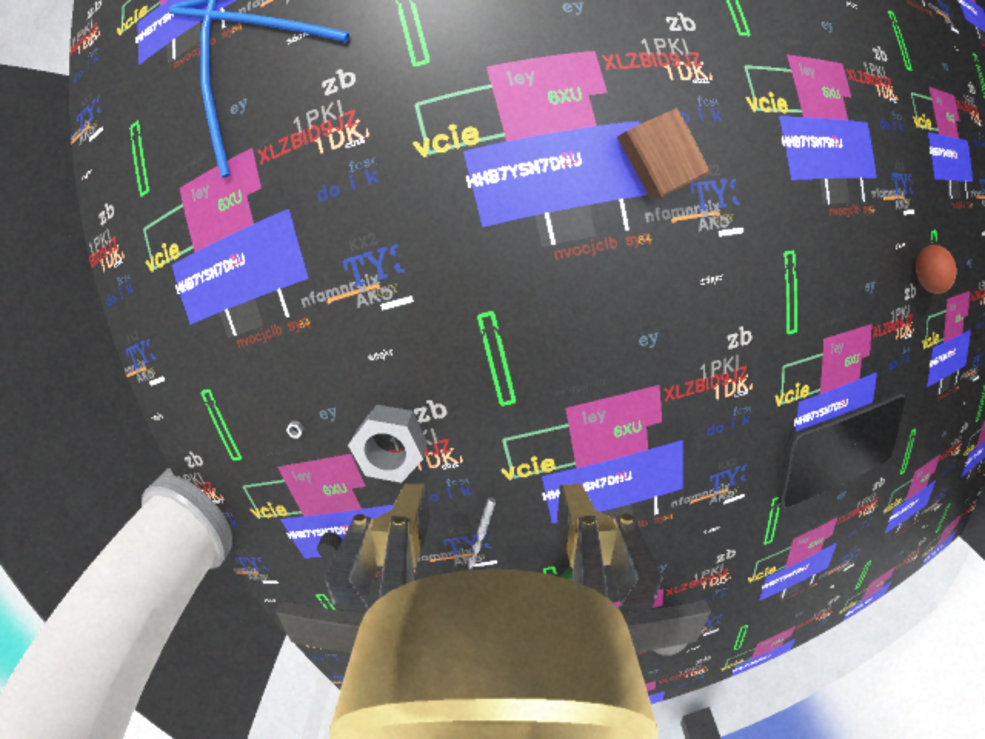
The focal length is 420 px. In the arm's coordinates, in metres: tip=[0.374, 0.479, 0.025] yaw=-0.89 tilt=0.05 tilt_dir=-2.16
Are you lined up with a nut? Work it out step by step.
Nut: pixel (382, 458)
Going straight down, the gripper lands at: (491, 423)
Gap right in the picture ≈ -0.066 m
Gap up in the picture ≈ -0.020 m
Picture right, in the arm's axes = (cos(yaw), sin(yaw)) = (cos(-0.89), sin(-0.89)) = (0.629, -0.777)
Picture up, in the arm's axes = (-sin(yaw), cos(yaw)) = (0.777, 0.629)
Move = gap right * picture right + gap up * picture up = -0.066 * (0.629, -0.777) + (-0.020) * (0.777, 0.629) = (-0.057, 0.039) m
New position = tip + move = (0.374, 0.479) + (-0.057, 0.039) = (0.317, 0.518) m
Length of the move = sqrt((-0.057)^2 + 0.039^2) = 0.069 m
Lined up (within 0.02 m)? 0.069 >= 0.02, so no
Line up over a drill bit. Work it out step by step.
Drill bit: pixel (482, 530)
Going straight down, the gripper lands at: (491, 423)
Gap right in the picture ≈ -0.007 m
Gap up in the picture ≈ -0.080 m
Picture right, in the arm's axes = (cos(yaw), sin(yaw)) = (cos(-0.89), sin(-0.89)) = (0.629, -0.777)
Picture up, in the arm's axes = (-sin(yaw), cos(yaw)) = (0.777, 0.629)
Move = gap right * picture right + gap up * picture up = -0.007 * (0.629, -0.777) + (-0.080) * (0.777, 0.629) = (-0.067, -0.045) m
New position = tip + move = (0.374, 0.479) + (-0.067, -0.045) = (0.307, 0.434) m
Length of the move = sqrt((-0.067)^2 + (-0.045)^2) = 0.081 m
Lined up already (within 0.02 m)? 0.081 >= 0.02, so no
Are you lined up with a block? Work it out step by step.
Block: pixel (664, 154)
Going straight down, the gripper lands at: (491, 423)
Gap right in the picture ≈ 0.086 m
Gap up in the picture ≈ 0.154 m
Picture right, in the arm's axes = (cos(yaw), sin(yaw)) = (cos(-0.89), sin(-0.89)) = (0.629, -0.777)
Picture up, in the arm's axes = (-sin(yaw), cos(yaw)) = (0.777, 0.629)
Move = gap right * picture right + gap up * picture up = 0.086 * (0.629, -0.777) + 0.154 * (0.777, 0.629) = (0.174, 0.030) m
New position = tip + move = (0.374, 0.479) + (0.174, 0.030) = (0.548, 0.509) m
Length of the move = sqrt(0.174^2 + 0.030^2) = 0.177 m
Lined up (within 0.02 m)? 0.177 >= 0.02, so no
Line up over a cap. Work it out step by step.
Cap: pixel (328, 545)
Going straight down, the gripper lands at: (491, 423)
Gap right in the picture ≈ -0.117 m
Gap up in the picture ≈ -0.095 m
Picture right, in the arm's axes = (cos(yaw), sin(yaw)) = (cos(-0.89), sin(-0.89)) = (0.629, -0.777)
Picture up, in the arm's axes = (-sin(yaw), cos(yaw)) = (0.777, 0.629)
Move = gap right * picture right + gap up * picture up = -0.117 * (0.629, -0.777) + (-0.095) * (0.777, 0.629) = (-0.147, 0.031) m
New position = tip + move = (0.374, 0.479) + (-0.147, 0.031) = (0.227, 0.510) m
Length of the move = sqrt((-0.147)^2 + 0.031^2) = 0.150 m
Lined up already (within 0.02 m)? 0.150 >= 0.02, so no
